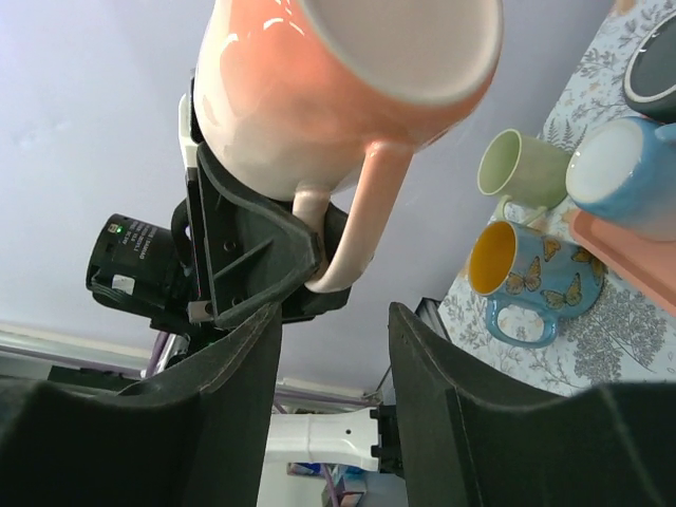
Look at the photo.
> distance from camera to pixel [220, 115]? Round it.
14 cm.
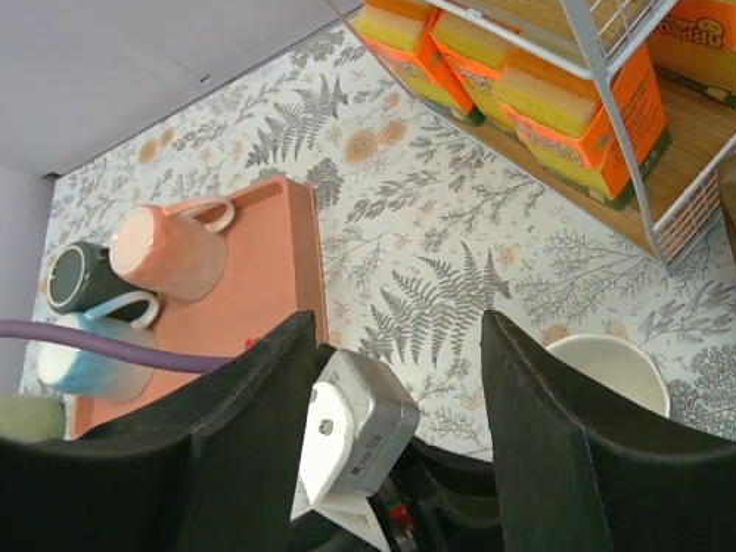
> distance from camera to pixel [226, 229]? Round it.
66 cm.
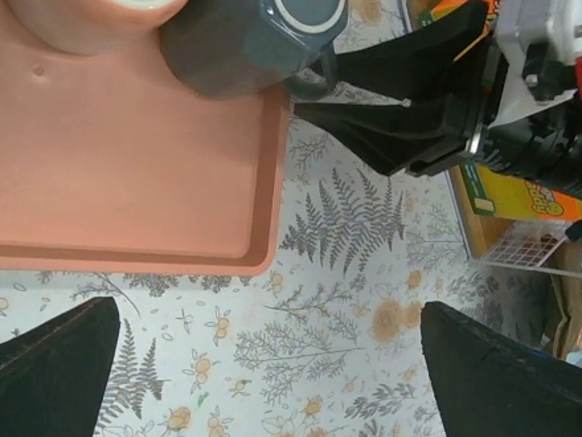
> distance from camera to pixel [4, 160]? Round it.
29 cm.
